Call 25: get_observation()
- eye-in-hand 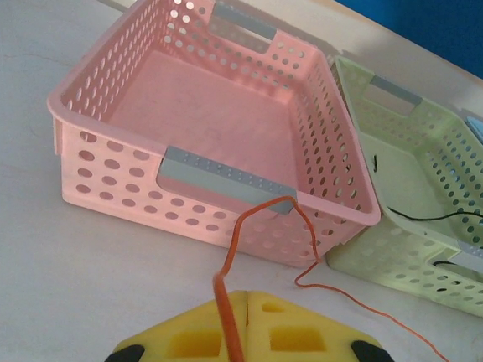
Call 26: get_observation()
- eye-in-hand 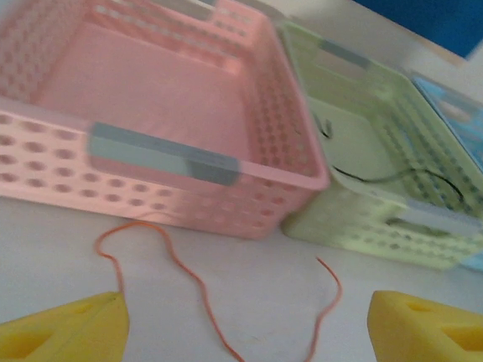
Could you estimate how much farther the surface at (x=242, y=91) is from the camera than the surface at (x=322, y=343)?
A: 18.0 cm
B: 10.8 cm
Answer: A
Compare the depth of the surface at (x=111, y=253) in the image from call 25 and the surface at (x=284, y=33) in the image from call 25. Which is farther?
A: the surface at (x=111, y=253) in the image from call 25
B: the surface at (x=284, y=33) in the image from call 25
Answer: B
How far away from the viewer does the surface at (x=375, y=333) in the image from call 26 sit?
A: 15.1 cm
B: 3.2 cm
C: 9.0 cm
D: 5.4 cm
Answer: C
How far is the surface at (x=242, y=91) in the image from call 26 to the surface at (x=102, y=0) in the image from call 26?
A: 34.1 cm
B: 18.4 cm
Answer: B
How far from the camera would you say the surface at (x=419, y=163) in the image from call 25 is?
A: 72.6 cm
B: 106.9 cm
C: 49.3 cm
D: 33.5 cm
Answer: C
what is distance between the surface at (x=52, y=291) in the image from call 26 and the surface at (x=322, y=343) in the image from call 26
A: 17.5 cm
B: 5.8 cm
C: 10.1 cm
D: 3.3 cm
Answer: A
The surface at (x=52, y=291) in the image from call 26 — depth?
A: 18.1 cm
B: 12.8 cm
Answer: A
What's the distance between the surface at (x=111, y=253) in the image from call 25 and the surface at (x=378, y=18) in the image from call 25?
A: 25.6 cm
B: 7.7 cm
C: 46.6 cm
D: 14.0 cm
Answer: C
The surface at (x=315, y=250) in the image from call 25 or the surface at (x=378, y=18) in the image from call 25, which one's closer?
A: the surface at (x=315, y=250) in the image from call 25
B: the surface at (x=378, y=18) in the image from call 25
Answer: A
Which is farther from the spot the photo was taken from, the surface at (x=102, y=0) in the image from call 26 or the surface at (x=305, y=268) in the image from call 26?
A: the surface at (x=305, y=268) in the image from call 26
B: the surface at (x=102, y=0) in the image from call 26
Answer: B
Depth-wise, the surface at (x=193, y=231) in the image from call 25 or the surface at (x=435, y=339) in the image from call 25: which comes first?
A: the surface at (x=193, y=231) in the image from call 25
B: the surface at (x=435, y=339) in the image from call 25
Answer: A
